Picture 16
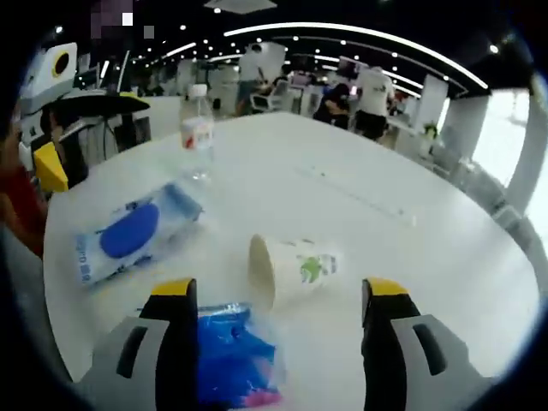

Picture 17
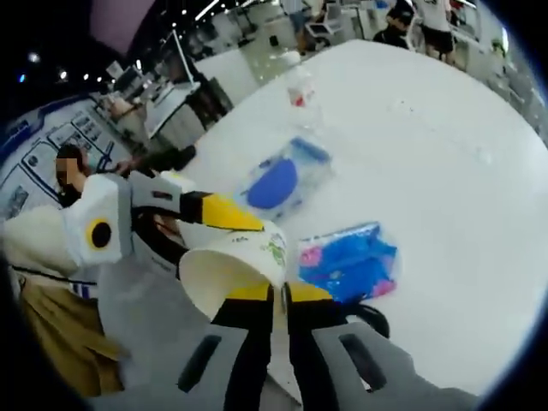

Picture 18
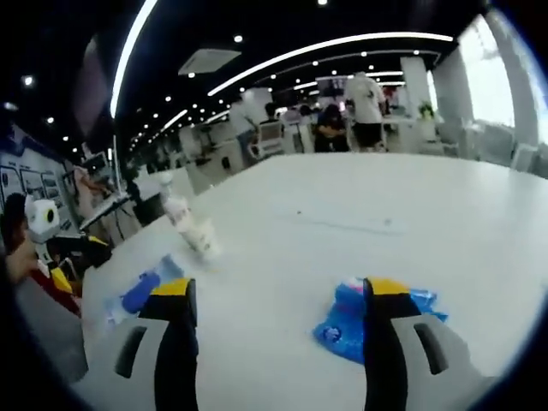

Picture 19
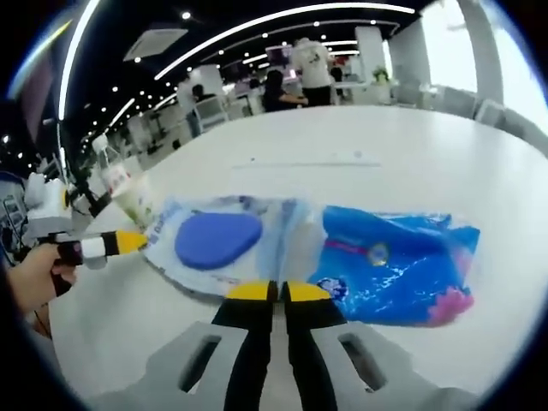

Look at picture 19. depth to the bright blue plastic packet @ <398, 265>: 101 millimetres
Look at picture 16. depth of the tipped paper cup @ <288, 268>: 131 millimetres
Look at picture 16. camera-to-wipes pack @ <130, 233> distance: 179 millimetres
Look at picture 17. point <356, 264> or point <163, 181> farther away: Point <356, 264>
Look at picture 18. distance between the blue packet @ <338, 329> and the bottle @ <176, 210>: 350 millimetres
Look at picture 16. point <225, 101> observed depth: 3854 millimetres
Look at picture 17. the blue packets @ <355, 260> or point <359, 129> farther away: Point <359, 129>
